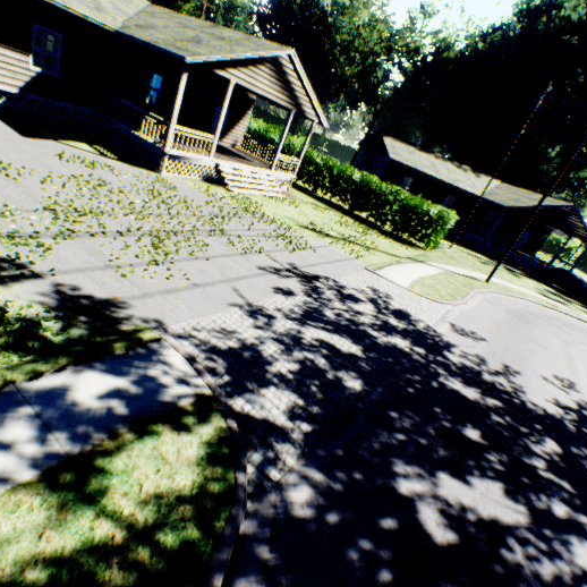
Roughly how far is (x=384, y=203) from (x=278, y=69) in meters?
10.8

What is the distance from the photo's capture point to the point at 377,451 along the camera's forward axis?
225 inches

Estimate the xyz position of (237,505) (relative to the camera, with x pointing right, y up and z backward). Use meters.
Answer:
(-0.62, -2.31, -3.98)

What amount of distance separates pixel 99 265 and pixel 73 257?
0.50 m

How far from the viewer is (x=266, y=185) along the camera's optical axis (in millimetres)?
21422

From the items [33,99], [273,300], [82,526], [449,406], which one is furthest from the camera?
[33,99]

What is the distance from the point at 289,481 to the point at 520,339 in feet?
42.6

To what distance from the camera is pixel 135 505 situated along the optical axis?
3573mm

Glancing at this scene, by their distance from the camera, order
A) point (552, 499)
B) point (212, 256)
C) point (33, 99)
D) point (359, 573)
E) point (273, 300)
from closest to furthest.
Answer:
point (359, 573)
point (552, 499)
point (273, 300)
point (212, 256)
point (33, 99)

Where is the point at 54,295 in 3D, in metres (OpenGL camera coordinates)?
(-3.98, -0.02, -5.95)

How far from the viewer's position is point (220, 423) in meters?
4.87

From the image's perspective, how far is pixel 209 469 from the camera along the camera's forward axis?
4.22 m

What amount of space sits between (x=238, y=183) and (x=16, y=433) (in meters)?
15.8

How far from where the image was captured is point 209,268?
9.12 m

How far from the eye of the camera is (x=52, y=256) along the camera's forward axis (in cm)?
689

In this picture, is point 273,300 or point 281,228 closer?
point 273,300

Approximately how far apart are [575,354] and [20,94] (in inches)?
974

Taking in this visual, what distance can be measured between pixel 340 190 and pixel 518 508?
22.4 m

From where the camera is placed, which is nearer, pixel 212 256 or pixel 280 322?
pixel 280 322

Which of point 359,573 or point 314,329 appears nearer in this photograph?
point 359,573

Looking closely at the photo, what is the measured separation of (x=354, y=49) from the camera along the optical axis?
47.7m

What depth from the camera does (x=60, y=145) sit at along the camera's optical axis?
13343mm

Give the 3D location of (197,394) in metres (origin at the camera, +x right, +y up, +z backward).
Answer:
(-1.36, -1.43, -5.14)
